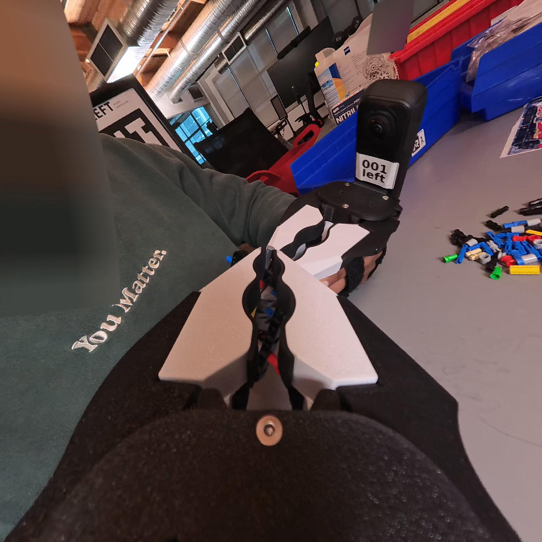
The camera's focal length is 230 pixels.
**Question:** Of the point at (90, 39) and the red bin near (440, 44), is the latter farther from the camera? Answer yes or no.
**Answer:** no

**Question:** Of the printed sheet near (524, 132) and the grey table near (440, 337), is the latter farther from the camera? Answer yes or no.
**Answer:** no

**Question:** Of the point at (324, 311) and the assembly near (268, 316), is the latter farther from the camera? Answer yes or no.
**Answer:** yes

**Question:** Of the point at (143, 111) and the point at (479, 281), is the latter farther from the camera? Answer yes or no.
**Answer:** no

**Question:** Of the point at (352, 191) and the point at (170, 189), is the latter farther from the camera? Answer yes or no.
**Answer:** yes

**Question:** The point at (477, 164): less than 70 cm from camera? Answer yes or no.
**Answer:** yes

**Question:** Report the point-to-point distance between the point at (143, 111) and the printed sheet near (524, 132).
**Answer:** around 83.2 cm

